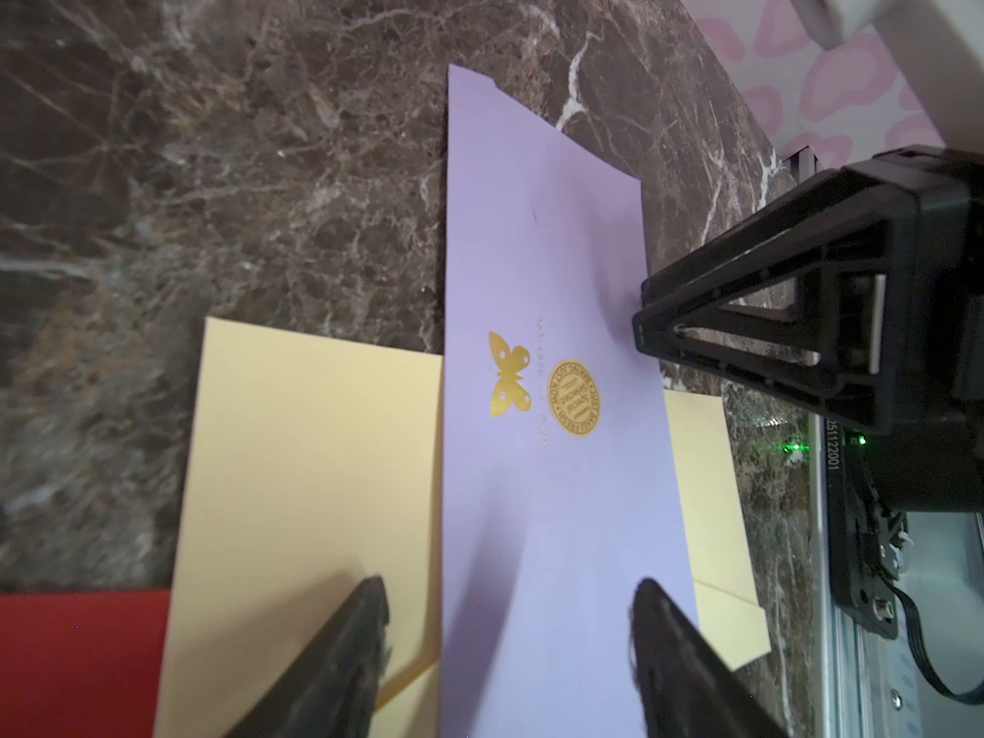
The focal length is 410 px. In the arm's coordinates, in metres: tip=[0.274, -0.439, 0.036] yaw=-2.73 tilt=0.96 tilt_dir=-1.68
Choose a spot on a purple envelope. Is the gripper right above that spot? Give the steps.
Purple envelope: pixel (562, 521)
Spot straight below the gripper: (466, 590)
Error right in the image ≈ 0.036 m
Error up in the image ≈ 0.015 m
Image right, in the arm's axes = (cos(yaw), sin(yaw)) = (cos(-2.73), sin(-2.73)) = (-0.916, -0.400)
Image up, in the arm's axes = (-sin(yaw), cos(yaw)) = (0.400, -0.916)
Move = error right × image right + error up × image up = 0.036 × (-0.916, -0.400) + 0.015 × (0.400, -0.916) = (-0.027, -0.028) m
Goal = tip + move = (0.274, -0.439) + (-0.027, -0.028) = (0.247, -0.467) m
Length of the move = √((-0.027)² + (-0.028)²) = 0.039 m
Lined up (within 0.02 m)? 0.039 ≥ 0.02, so no
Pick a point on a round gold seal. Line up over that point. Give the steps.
Round gold seal: pixel (574, 398)
Spot straight below the gripper: (466, 590)
Error right in the image ≈ 0.045 m
Error up in the image ≈ 0.055 m
Image right, in the arm's axes = (cos(yaw), sin(yaw)) = (cos(-2.73), sin(-2.73)) = (-0.916, -0.400)
Image up, in the arm's axes = (-sin(yaw), cos(yaw)) = (0.400, -0.916)
Move = error right × image right + error up × image up = 0.045 × (-0.916, -0.400) + 0.055 × (0.400, -0.916) = (-0.019, -0.068) m
Goal = tip + move = (0.274, -0.439) + (-0.019, -0.068) = (0.255, -0.507) m
Length of the move = √((-0.019)² + (-0.068)²) = 0.071 m
Lined up already (within 0.02 m)? 0.071 ≥ 0.02, so no
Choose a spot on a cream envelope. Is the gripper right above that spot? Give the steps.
Cream envelope: pixel (312, 495)
Spot straight below the gripper: (466, 590)
Error right in the image ≈ -0.040 m
Error up in the image ≈ 0.021 m
Image right, in the arm's axes = (cos(yaw), sin(yaw)) = (cos(-2.73), sin(-2.73)) = (-0.916, -0.400)
Image up, in the arm's axes = (-sin(yaw), cos(yaw)) = (0.400, -0.916)
Move = error right × image right + error up × image up = -0.040 × (-0.916, -0.400) + 0.021 × (0.400, -0.916) = (0.045, -0.003) m
Goal = tip + move = (0.274, -0.439) + (0.045, -0.003) = (0.319, -0.442) m
Length of the move = √(0.045² + (-0.003)²) = 0.045 m
Lined up (within 0.02 m)? 0.045 ≥ 0.02, so no
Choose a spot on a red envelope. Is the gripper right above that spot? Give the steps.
Red envelope: pixel (41, 665)
Spot straight below the gripper: (466, 590)
Error right in the image ≈ -0.079 m
Error up in the image ≈ -0.005 m
Image right, in the arm's axes = (cos(yaw), sin(yaw)) = (cos(-2.73), sin(-2.73)) = (-0.916, -0.400)
Image up, in the arm's axes = (-sin(yaw), cos(yaw)) = (0.400, -0.916)
Move = error right × image right + error up × image up = -0.079 × (-0.916, -0.400) + (-0.005) × (0.400, -0.916) = (0.070, 0.036) m
Goal = tip + move = (0.274, -0.439) + (0.070, 0.036) = (0.344, -0.403) m
Length of the move = √(0.070² + 0.036²) = 0.079 m
Lined up (within 0.02 m)? 0.079 ≥ 0.02, so no
